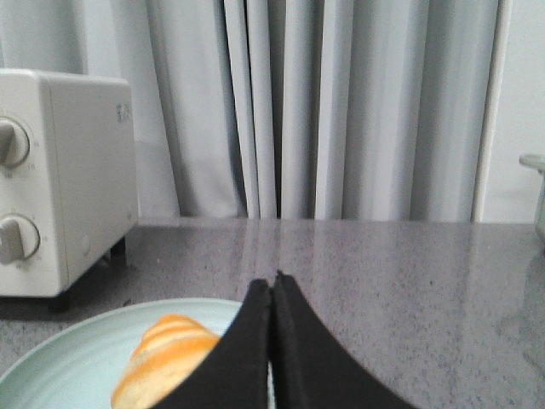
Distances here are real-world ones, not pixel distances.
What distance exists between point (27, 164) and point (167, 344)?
0.18 m

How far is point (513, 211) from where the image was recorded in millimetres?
680

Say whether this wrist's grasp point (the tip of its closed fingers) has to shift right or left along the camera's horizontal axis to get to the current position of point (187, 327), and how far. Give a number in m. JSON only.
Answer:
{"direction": "left", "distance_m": 0.058}

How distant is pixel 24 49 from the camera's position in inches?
24.33

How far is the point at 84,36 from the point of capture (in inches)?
24.99

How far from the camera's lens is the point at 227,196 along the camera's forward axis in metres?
0.71

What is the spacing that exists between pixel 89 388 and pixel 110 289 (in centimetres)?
16.1

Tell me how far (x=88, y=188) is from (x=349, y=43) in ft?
1.45

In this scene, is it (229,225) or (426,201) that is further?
(426,201)

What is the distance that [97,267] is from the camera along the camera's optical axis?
0.47m

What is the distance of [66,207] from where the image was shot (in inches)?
13.83

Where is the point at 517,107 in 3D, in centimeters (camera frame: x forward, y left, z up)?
(63.7, -36.5, 13.2)

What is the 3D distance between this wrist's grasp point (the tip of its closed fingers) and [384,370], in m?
0.22

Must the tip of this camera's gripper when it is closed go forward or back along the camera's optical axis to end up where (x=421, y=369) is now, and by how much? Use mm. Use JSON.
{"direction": "forward", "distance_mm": 186}

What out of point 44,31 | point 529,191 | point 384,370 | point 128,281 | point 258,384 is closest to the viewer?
point 258,384

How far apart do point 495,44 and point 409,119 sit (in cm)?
16.3

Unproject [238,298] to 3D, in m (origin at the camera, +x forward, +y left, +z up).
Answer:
(0.407, 0.036, -0.101)

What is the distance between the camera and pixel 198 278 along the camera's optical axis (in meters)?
0.45

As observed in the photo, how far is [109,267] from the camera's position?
47.5 centimetres

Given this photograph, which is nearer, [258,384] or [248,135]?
[258,384]

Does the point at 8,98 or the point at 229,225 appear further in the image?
the point at 229,225

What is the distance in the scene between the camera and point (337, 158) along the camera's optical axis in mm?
682

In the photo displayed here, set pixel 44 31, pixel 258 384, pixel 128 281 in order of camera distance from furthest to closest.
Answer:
1. pixel 44 31
2. pixel 128 281
3. pixel 258 384

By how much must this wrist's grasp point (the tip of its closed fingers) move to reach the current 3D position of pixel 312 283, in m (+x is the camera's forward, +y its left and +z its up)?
(0.325, -0.038, -0.061)

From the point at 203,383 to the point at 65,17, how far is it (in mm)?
711

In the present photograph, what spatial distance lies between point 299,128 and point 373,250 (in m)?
0.24

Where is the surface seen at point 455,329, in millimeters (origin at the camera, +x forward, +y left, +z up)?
(357, -152, -114)
